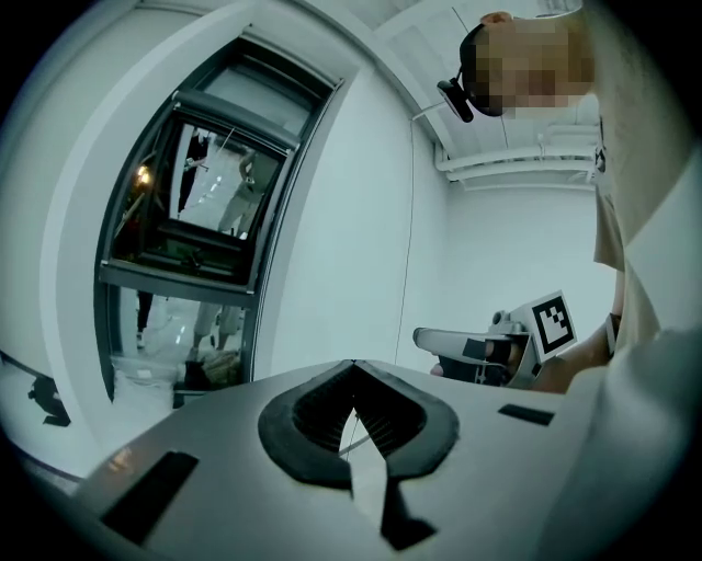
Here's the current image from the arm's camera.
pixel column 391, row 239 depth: 93.0cm
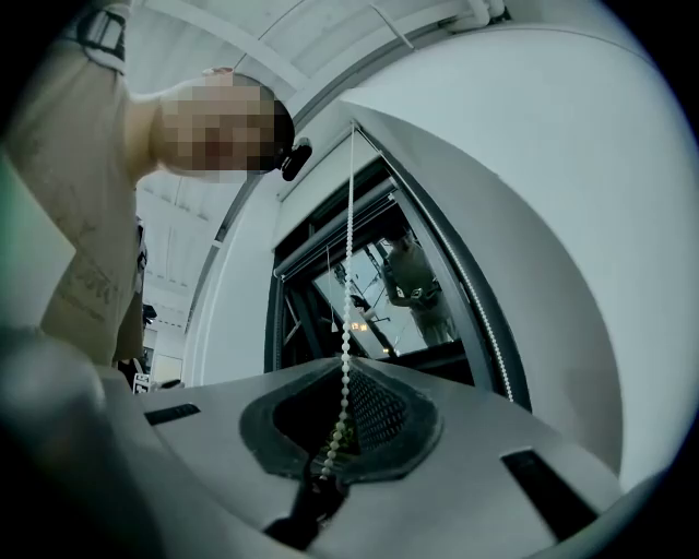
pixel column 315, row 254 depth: 70.4cm
